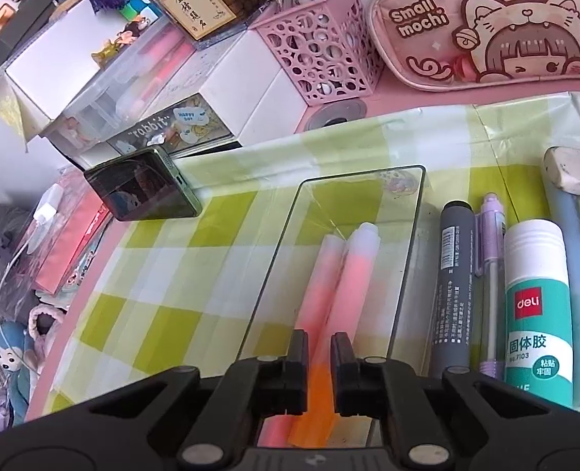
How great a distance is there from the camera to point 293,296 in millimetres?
226

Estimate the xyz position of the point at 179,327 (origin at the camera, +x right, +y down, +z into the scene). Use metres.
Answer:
(-0.079, 0.065, 0.263)

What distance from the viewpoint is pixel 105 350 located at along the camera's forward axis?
0.979ft

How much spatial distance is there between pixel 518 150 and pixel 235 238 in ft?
0.670

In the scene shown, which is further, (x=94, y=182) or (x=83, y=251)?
(x=83, y=251)

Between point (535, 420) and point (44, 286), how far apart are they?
65.4cm

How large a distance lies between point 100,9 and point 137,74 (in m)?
0.101

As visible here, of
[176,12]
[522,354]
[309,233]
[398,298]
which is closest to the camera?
[522,354]

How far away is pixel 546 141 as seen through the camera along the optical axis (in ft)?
0.604

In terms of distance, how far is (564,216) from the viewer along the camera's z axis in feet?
0.487

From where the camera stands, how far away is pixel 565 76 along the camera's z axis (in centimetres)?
19.4

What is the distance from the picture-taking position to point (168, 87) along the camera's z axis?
0.302 meters

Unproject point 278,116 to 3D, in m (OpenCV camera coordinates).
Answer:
(-0.010, -0.100, 0.314)

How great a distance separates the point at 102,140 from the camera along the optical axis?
325mm

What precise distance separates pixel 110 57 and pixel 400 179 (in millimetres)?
259

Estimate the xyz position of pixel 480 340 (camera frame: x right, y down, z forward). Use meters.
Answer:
(0.081, 0.045, 0.147)

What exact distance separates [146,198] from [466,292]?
30.2 cm

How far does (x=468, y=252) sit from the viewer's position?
0.166m

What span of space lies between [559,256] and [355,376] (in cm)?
10.1

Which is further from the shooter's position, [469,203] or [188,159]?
[188,159]

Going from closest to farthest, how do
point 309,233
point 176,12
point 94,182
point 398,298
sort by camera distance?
point 398,298 → point 309,233 → point 176,12 → point 94,182

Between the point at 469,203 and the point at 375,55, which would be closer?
the point at 469,203

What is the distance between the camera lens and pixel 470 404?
0.219ft
